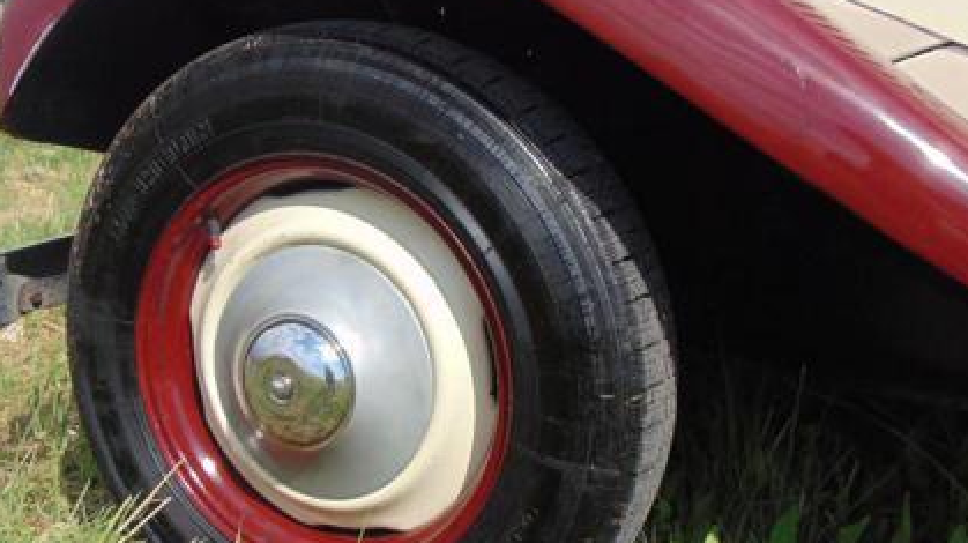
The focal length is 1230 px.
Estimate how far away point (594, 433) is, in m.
1.062
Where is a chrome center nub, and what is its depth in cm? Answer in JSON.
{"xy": [296, 382], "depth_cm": 120.0}
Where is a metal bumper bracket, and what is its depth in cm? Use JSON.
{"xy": [21, 283], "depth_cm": 143.8}
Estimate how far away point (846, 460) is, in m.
1.525
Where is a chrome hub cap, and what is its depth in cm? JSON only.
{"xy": [345, 361], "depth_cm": 119.2}
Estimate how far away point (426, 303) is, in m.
1.174
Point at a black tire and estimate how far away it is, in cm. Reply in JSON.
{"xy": [518, 250], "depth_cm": 107.1}
